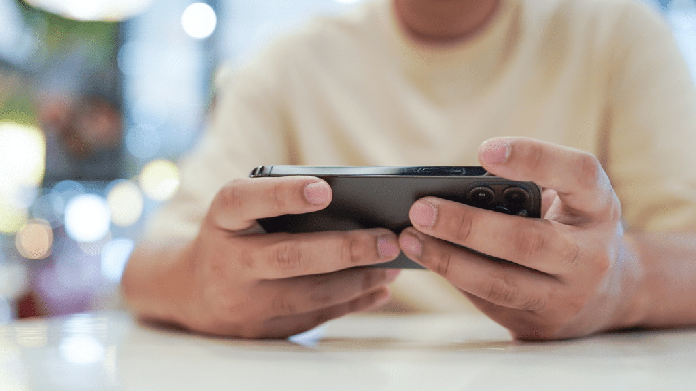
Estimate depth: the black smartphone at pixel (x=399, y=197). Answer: 340 mm
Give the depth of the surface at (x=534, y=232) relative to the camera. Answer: 317 mm
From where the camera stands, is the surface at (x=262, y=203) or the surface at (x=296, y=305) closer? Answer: the surface at (x=262, y=203)
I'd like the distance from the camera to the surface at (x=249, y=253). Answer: 356 mm
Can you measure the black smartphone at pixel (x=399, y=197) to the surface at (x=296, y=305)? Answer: 97 mm
